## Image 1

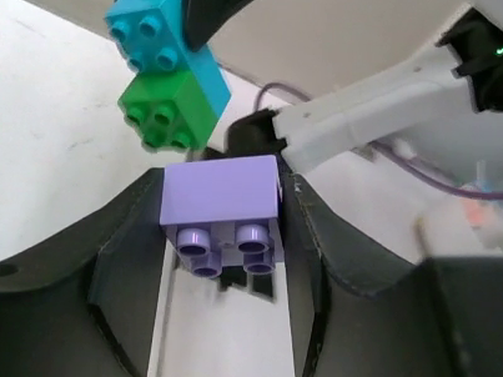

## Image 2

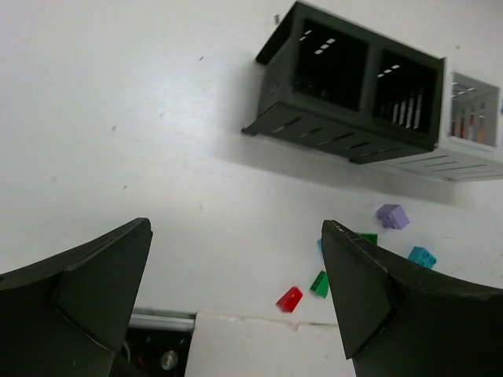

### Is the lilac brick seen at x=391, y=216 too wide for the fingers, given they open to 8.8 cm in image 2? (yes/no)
No

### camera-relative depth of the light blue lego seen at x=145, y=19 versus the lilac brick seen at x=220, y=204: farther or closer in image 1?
Farther

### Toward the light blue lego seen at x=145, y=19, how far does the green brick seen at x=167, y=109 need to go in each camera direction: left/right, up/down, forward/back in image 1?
Left: 0.8 cm, then up: 3.6 cm, then back: 0.7 cm

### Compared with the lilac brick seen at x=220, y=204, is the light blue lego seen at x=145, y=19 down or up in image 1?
Up

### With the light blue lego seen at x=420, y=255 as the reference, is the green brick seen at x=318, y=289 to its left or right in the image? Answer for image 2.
Left

